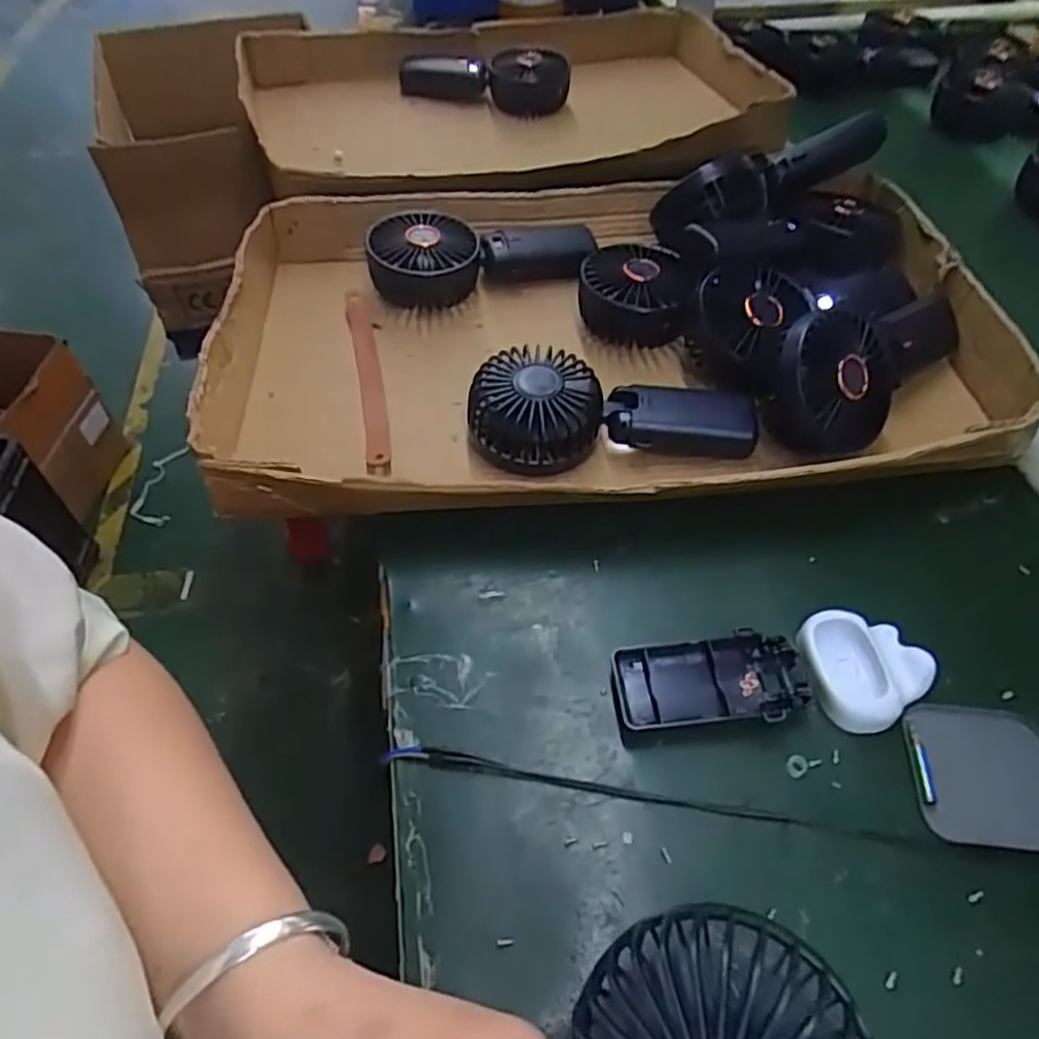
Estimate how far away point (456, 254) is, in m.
0.563
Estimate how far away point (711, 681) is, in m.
0.358
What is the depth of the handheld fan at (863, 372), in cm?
48.3
